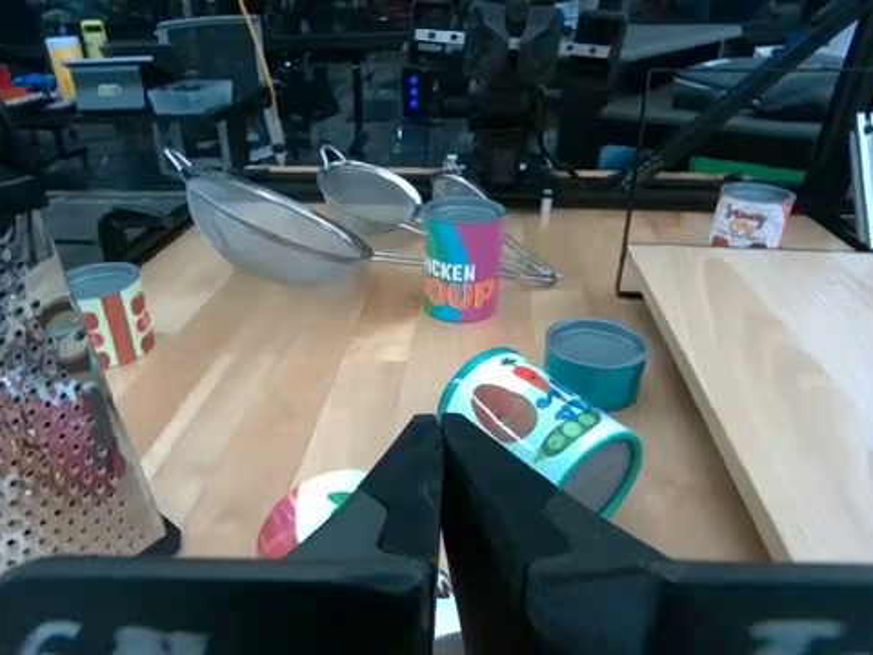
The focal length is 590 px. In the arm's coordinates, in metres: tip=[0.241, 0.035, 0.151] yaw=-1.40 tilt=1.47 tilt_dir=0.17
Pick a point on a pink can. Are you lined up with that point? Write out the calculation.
Pink can: pixel (464, 261)
Spot straight below the gripper: below the picture
Offset right in the picture: about 0.052 m
Offset up in the picture: about 0.339 m
Picture right, in the arm's axes = (cos(yaw), sin(yaw)) = (cos(-1.40), sin(-1.40)) = (0.170, -0.985)
Picture up, in the arm's axes = (-sin(yaw), cos(yaw)) = (0.985, 0.170)
Move = offset right * picture right + offset up * picture up = 0.052 * (0.170, -0.985) + 0.339 * (0.985, 0.170) = (0.343, 0.006) m
Goal = tip + move = (0.241, 0.035) + (0.343, 0.006) = (0.584, 0.041) m
Distance to move = sqrt(0.343^2 + 0.006^2) = 0.343 m
Lined up (within 0.02 m)? 0.343 >= 0.02, so no
